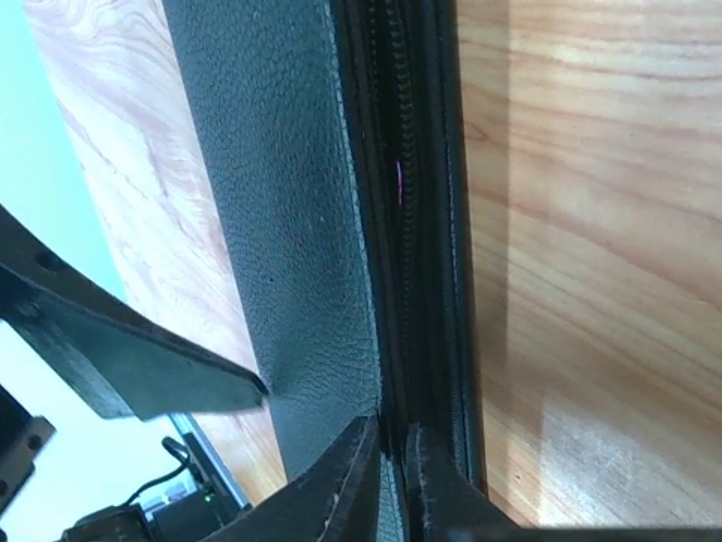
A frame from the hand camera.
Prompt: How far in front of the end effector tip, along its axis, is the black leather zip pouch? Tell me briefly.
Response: That'd be 2.1 inches.

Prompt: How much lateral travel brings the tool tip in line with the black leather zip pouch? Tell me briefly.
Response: Roughly 0.6 inches to the left.

